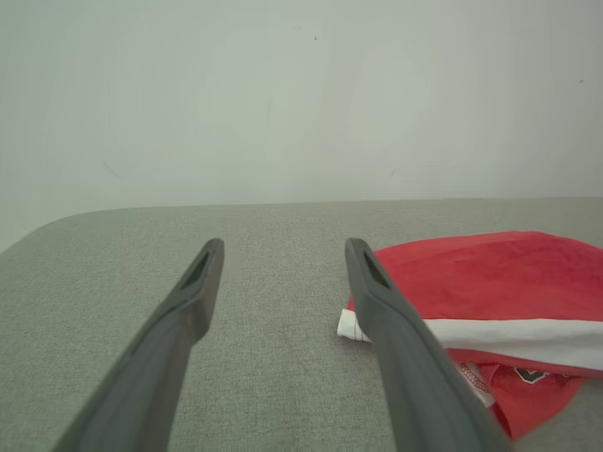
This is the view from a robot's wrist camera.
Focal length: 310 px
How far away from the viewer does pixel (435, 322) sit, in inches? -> I'd say 8.6 inches.
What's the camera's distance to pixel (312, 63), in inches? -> Its depth is about 20.6 inches.
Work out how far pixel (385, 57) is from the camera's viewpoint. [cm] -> Maybe 53.9 centimeters.
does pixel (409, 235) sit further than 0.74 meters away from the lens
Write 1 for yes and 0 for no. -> 0
